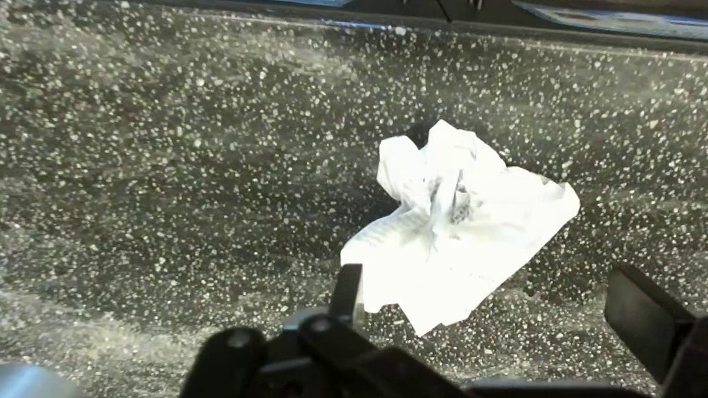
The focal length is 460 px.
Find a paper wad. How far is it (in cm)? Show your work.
Pixel: (461, 238)
Opposite edges: (405, 315), (493, 150)
Span in pixels = √((493 − 405)² + (315 − 150)²) = 187 px
True span ≈ 9.5 cm
Distance = focal length × true span ÷ span in pixels = 460 × 9.5 ÷ 187 = 23.4 cm
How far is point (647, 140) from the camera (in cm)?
23.0
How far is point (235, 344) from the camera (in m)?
0.104
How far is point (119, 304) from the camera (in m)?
0.293
